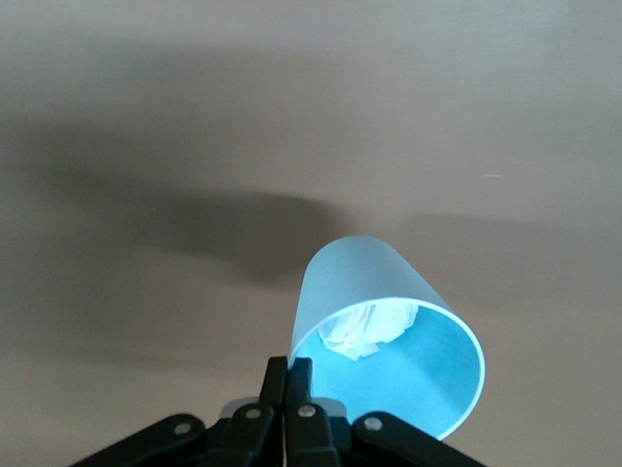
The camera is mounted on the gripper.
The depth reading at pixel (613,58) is twenty-three centimetres.
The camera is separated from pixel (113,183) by twenty-eight centimetres.
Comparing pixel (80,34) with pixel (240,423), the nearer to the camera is pixel (240,423).
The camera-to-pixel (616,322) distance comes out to thirty-one centimetres.
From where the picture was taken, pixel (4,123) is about twenty-seven centimetres away.
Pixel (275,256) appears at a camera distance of thirty centimetres.
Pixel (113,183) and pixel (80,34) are nine centimetres apart.
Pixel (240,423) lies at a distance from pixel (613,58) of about twenty-eight centimetres.
